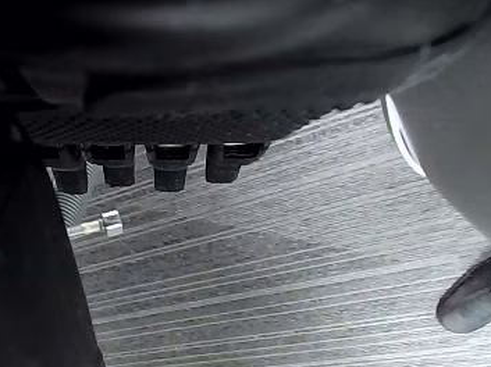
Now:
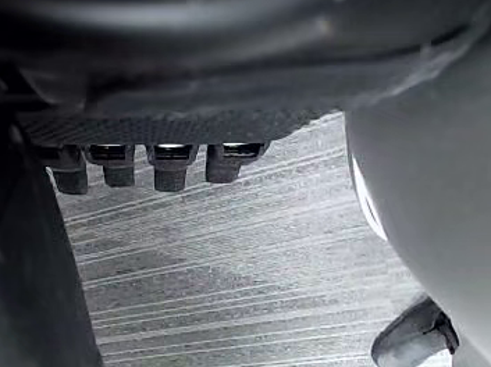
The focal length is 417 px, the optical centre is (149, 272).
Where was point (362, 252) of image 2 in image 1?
[427, 206]
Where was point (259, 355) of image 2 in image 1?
[313, 319]
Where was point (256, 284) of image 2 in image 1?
[310, 247]
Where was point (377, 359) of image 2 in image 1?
[442, 318]
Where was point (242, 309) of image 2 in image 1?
[295, 273]
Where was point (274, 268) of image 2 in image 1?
[330, 230]
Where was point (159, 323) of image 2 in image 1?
[208, 291]
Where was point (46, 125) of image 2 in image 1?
on the gripper
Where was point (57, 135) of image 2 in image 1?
on the gripper
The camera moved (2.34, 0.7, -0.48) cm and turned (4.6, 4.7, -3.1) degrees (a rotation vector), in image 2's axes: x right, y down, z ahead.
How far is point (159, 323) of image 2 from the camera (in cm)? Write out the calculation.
Match in image 1: (208, 291)
Lens distortion: small
With the camera's turn undone = (208, 291) rotated by (-4.6, -4.7, 3.1) degrees = (172, 327)
Disparity in x = 172 - 159 = 13 px
Pixels from centre = 172 - 149 = 23 px
Depth = (focal length · move right - pixels from centre · move ahead) / disparity = (417 · 2.34 - 23 · (-0.48)) / 13 = (975.78 - (-11.04)) / 13 = 986.82 / 13 = 75.9 cm
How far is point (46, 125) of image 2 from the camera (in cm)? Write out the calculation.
Match in image 1: it moves with the camera, so can't triangulate
Depth ≈ 6.5 cm
